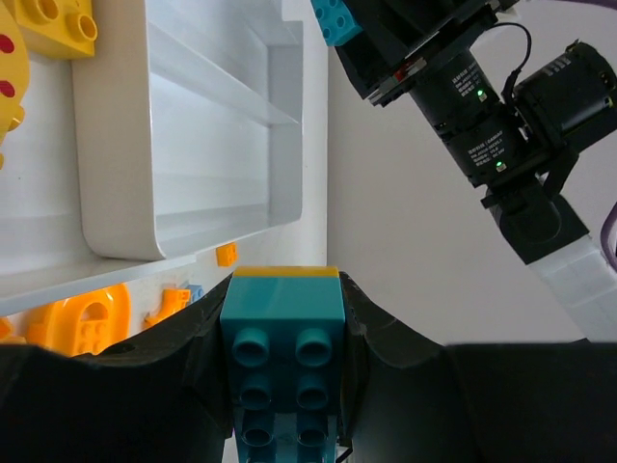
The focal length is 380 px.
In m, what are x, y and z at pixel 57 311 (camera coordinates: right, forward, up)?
(-0.102, 0.151, -0.030)

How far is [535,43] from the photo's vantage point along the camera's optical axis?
2.183 feet

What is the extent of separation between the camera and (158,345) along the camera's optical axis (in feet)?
0.25

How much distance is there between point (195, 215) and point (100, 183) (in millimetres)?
102

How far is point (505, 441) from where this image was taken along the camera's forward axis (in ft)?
0.09

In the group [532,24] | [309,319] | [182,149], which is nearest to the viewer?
[309,319]

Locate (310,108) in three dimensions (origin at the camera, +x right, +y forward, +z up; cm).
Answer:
(0.1, 59.4, 20.2)

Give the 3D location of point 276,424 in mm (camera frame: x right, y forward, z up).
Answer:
(-11, 116, -58)

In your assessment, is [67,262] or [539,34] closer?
[67,262]

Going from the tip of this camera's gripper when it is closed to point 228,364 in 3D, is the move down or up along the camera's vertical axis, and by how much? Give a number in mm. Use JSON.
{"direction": "down", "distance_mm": 18}

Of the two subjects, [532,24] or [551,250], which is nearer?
[551,250]

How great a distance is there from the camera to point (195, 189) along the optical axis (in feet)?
0.85

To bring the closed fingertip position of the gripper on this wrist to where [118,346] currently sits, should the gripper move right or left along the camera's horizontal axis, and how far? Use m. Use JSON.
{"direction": "left", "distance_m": 0.033}

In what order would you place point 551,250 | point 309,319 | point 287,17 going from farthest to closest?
point 287,17 > point 551,250 > point 309,319

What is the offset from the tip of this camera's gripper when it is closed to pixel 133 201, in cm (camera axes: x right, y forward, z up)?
(-6.8, 0.6, 3.1)

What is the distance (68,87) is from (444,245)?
710mm

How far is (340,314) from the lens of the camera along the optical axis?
99 mm

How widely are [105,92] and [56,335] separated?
0.10 m

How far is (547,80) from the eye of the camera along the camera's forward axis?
0.28 m

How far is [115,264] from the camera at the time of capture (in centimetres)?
15.4

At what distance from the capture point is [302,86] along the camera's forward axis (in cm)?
39.1

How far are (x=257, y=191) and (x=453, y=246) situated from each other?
20.11 inches

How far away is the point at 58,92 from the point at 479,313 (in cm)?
78.6

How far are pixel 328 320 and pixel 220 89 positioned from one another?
0.707 ft

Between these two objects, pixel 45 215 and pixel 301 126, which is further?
pixel 301 126

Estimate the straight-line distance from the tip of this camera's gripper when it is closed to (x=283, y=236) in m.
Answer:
0.33

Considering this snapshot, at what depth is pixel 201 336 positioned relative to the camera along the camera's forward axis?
82 mm
